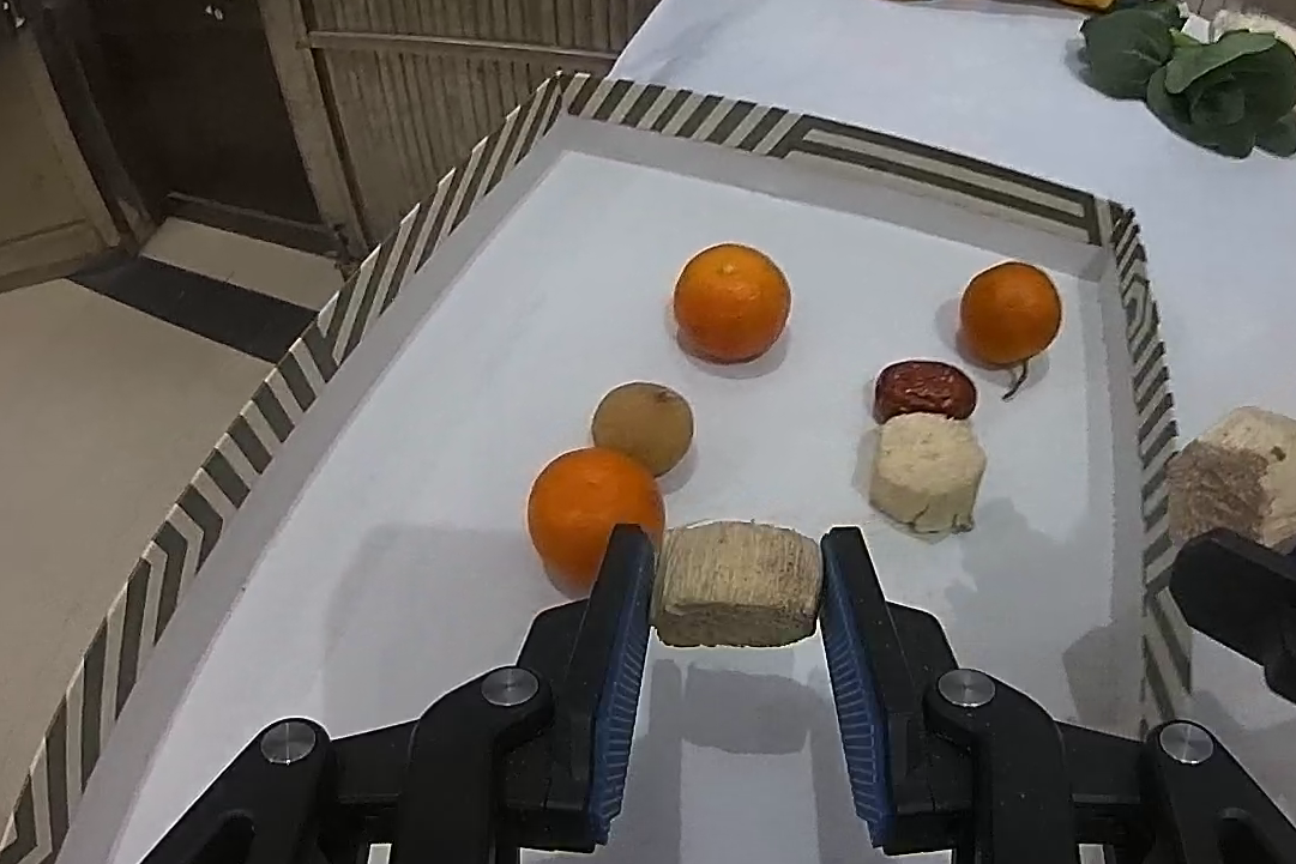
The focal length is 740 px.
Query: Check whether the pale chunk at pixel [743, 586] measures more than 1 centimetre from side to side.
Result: yes
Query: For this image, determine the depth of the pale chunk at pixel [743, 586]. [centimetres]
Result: Roughly 10 centimetres.
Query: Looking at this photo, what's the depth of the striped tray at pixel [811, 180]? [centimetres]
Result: Somewhere near 27 centimetres.
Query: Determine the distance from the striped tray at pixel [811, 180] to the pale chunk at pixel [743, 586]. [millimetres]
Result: Close to 194 millimetres.
